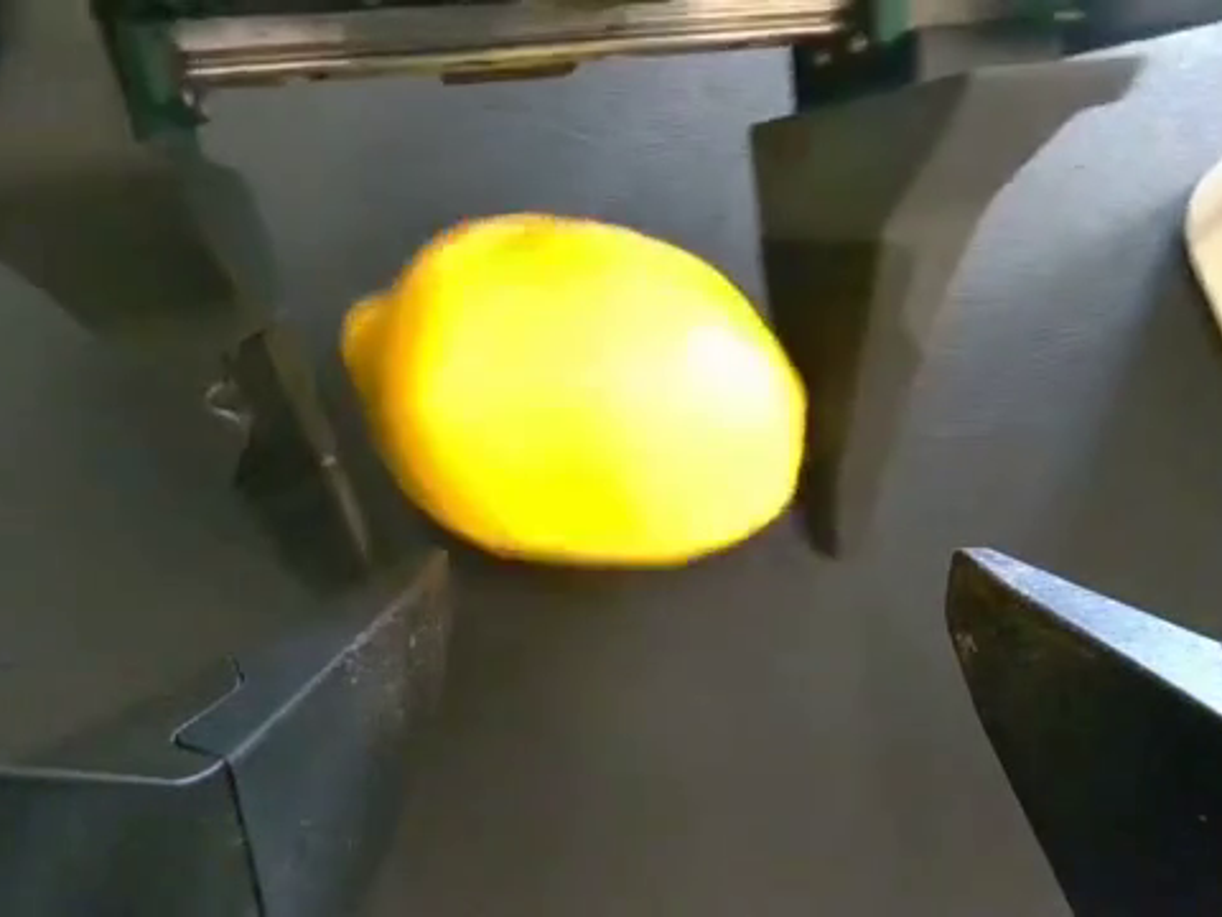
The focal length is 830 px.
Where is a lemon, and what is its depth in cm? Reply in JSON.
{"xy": [571, 383], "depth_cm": 11.1}
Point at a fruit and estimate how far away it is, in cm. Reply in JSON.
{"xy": [375, 383], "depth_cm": 11.6}
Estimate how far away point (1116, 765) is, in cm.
7.5
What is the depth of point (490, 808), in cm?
14.1
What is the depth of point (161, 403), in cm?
15.1
